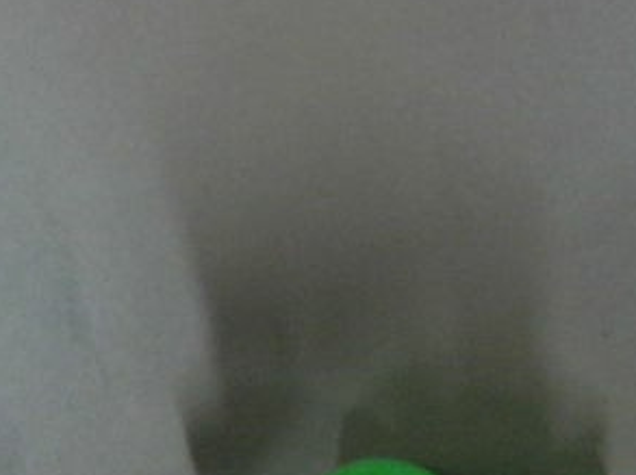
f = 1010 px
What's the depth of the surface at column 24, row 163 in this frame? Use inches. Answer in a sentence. Looking through the camera, the surface at column 24, row 163 is about 5.6 inches away.
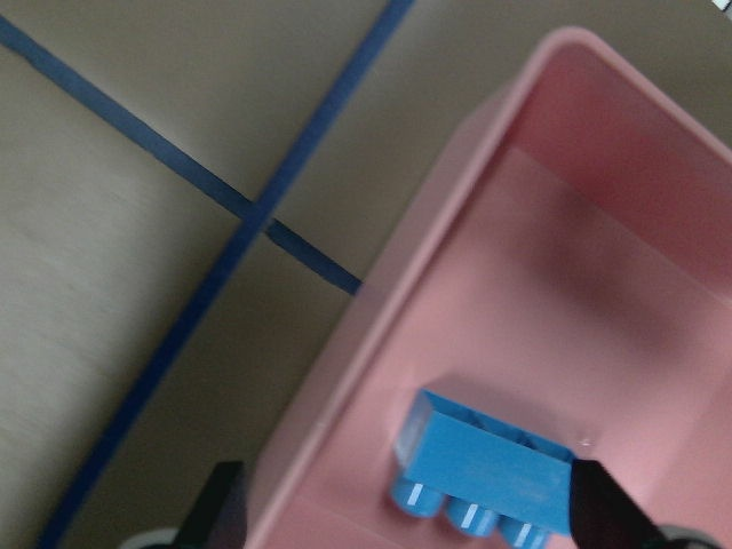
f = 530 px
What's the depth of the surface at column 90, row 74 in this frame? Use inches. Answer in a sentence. Looking through the camera, the surface at column 90, row 74 is about 9.5 inches away.
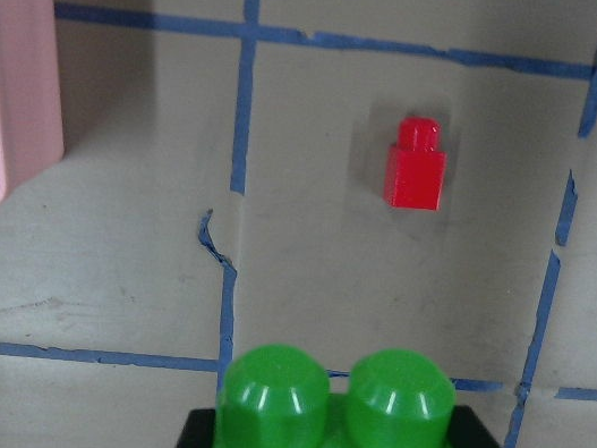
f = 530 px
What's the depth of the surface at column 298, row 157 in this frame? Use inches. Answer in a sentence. Looking through the camera, the surface at column 298, row 157 is about 14.3 inches away.
